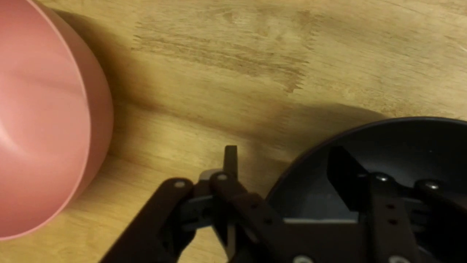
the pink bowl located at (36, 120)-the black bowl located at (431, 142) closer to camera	the black bowl
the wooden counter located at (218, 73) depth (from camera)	21 centimeters
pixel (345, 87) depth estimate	20 centimeters
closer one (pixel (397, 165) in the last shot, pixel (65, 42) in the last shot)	pixel (65, 42) in the last shot
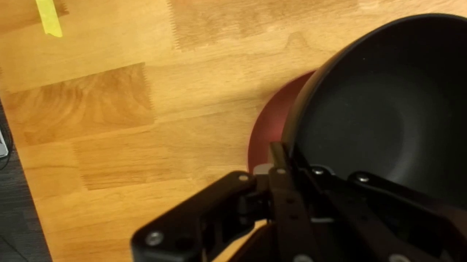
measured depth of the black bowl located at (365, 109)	20 centimeters
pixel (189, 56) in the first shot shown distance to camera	21 centimeters
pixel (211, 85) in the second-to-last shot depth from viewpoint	21 centimeters
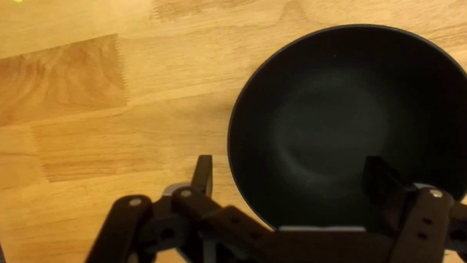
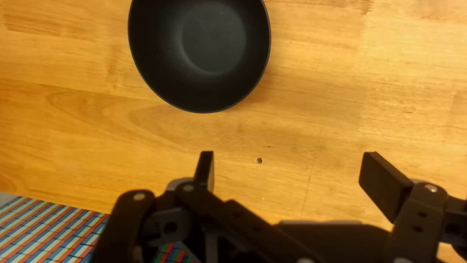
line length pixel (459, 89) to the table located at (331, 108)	16 centimeters
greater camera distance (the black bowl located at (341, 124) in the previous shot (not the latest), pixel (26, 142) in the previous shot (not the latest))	pixel (26, 142) in the previous shot (not the latest)
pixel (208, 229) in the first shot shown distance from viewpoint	23 centimeters
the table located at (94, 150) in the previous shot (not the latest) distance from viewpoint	33 centimeters
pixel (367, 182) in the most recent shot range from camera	15 centimeters
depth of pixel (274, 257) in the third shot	7 centimeters
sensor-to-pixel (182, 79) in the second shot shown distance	32 centimeters
